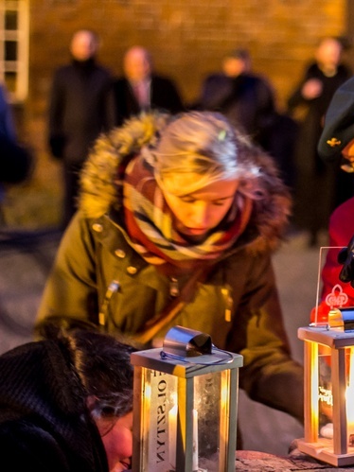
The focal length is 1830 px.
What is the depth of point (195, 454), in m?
4.081
